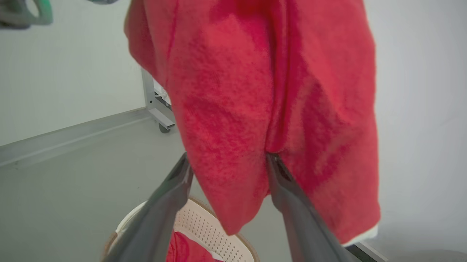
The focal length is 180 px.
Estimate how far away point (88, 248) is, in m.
0.34
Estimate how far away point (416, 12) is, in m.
0.30
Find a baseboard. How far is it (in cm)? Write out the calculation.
Pixel: (36, 146)
Endpoints: (70, 126), (76, 147)
Size in pixels = sqrt((76 - 70)^2 + (147 - 126)^2) = 22 px
Physical size ≈ 6.5 cm
Distance = focal length * physical size / size in pixels = 180 * 6.5 / 22 = 53.2 cm
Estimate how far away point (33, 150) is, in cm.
47.9
